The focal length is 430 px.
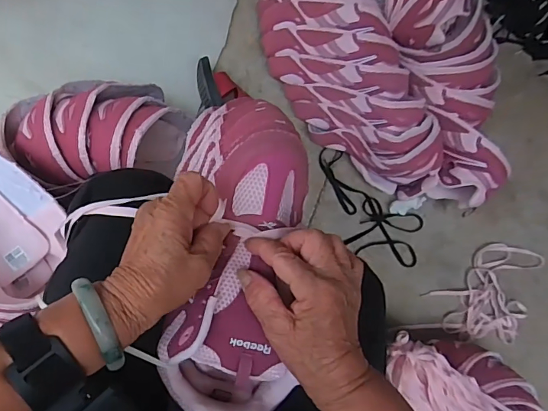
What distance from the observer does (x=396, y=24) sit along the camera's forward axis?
31.37 inches

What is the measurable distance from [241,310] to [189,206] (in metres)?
0.10

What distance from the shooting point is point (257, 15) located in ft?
2.87

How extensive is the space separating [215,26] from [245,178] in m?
0.57

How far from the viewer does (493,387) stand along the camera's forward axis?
0.76m

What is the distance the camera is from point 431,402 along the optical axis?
69.3 centimetres

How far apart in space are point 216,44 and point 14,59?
37.6 centimetres

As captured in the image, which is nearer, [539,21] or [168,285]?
[168,285]

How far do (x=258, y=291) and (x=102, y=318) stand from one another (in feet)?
0.39

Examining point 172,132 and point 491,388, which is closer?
point 172,132

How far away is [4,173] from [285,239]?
37.6cm

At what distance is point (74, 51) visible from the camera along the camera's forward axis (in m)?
0.78

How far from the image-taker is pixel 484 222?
38.54 inches

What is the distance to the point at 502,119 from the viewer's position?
3.342 ft

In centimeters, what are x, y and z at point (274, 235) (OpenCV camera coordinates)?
(-0.3, 2.5, 35.0)

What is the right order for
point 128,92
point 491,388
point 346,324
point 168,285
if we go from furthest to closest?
point 491,388 → point 128,92 → point 346,324 → point 168,285

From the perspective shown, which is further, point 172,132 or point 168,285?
point 172,132

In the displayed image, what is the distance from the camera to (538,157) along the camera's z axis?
100.0cm

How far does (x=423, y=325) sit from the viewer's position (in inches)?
35.46

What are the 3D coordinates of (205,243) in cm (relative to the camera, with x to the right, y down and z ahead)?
(-5.2, 2.8, 30.7)

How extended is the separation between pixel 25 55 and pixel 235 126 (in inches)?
21.45

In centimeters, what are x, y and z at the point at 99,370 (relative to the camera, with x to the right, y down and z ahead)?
(-11.5, 10.8, 25.8)

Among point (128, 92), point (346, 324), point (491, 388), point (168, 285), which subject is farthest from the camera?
point (491, 388)
